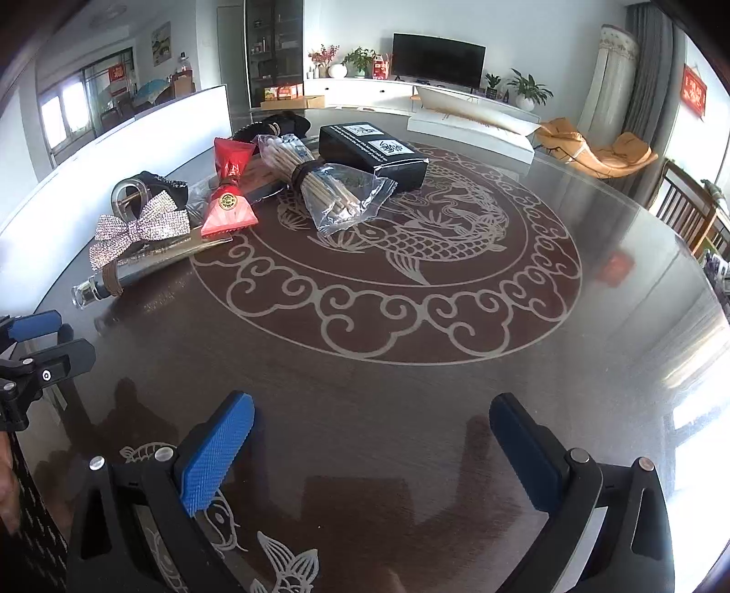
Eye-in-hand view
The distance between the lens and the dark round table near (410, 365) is 0.130 metres.
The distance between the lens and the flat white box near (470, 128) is 0.342 metres.
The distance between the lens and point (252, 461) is 0.098 metres.
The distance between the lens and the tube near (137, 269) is 0.145 metres.
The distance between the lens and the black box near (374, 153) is 0.205 metres.
